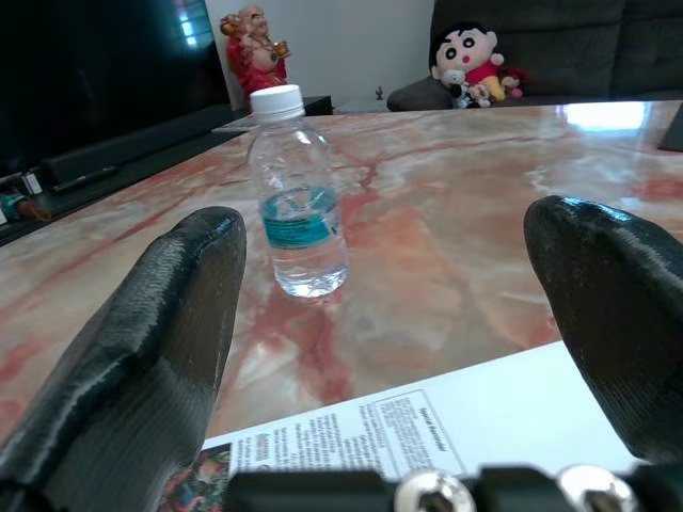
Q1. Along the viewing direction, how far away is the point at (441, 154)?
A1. 21.3 inches

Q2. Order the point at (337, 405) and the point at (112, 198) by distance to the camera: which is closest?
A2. the point at (337, 405)

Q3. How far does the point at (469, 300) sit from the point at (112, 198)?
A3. 20.4 inches

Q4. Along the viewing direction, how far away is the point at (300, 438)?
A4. 7.9 inches

